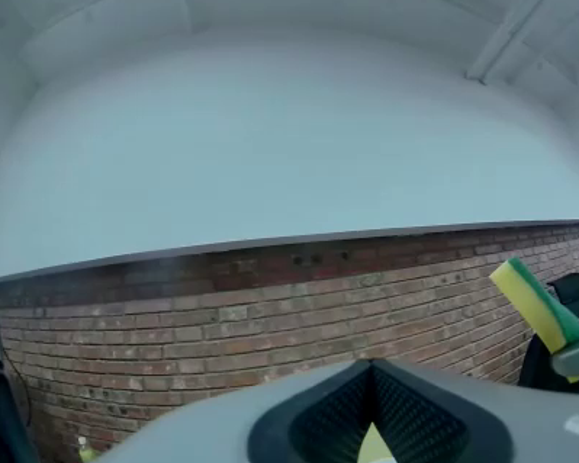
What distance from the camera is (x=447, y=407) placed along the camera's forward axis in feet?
0.146

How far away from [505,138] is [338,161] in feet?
4.233

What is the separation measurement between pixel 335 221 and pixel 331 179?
0.593 feet

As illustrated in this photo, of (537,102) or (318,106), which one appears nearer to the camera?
(318,106)

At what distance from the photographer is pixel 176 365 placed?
2.470ft

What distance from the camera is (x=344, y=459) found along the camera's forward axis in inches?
2.68

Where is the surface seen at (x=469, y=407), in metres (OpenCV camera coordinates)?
(0.053, 0.057, 0.040)

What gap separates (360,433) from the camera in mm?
79

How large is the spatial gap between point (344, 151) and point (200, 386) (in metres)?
1.084

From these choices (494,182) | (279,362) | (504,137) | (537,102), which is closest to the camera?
(279,362)

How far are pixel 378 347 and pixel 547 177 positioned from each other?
1748 millimetres

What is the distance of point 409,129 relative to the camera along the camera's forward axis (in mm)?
955

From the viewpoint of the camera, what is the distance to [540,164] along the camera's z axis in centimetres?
91.0

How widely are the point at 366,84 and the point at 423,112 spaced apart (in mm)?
358

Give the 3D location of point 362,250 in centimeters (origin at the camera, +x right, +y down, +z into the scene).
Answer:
(29.8, 7.7, 87.6)

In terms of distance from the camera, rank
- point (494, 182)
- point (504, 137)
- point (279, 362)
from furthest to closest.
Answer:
point (504, 137) > point (494, 182) > point (279, 362)

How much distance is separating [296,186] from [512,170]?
131.7 centimetres

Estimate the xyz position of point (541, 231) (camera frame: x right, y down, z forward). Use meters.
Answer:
(1.673, -0.057, 0.854)

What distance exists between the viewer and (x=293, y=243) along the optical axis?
83.4 centimetres

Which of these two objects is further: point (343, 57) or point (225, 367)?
point (343, 57)

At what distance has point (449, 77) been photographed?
1200 mm

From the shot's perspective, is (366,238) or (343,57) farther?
(343,57)

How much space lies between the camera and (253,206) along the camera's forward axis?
814mm
